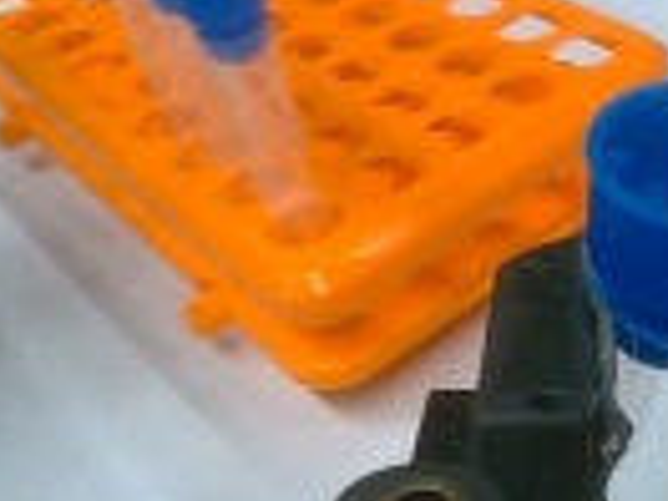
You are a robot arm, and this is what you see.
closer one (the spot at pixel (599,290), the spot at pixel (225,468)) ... The spot at pixel (599,290)
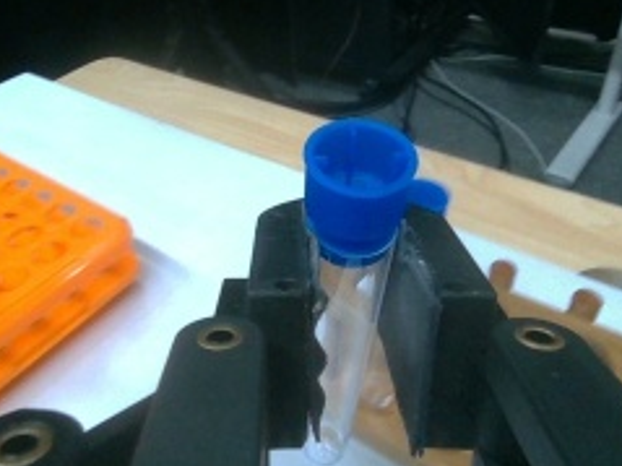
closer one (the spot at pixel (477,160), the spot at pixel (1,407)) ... The spot at pixel (1,407)
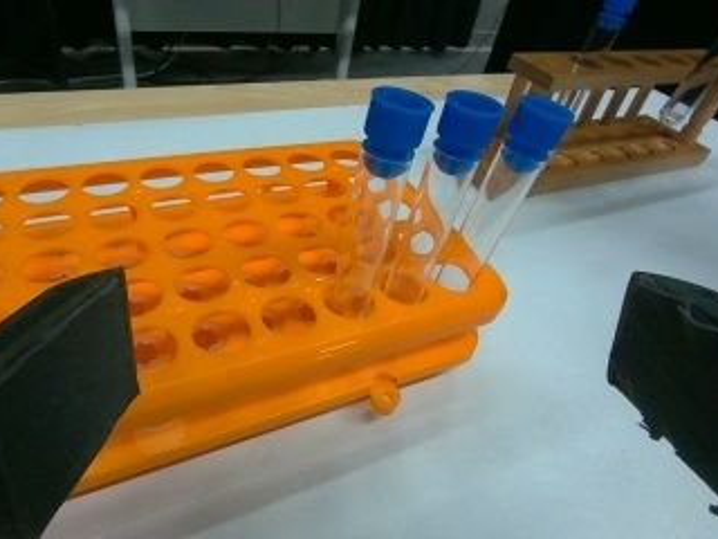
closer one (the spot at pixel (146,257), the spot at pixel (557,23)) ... The spot at pixel (146,257)
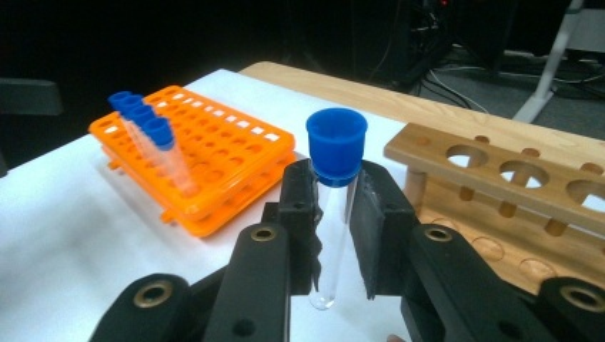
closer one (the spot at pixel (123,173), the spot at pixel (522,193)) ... The spot at pixel (522,193)
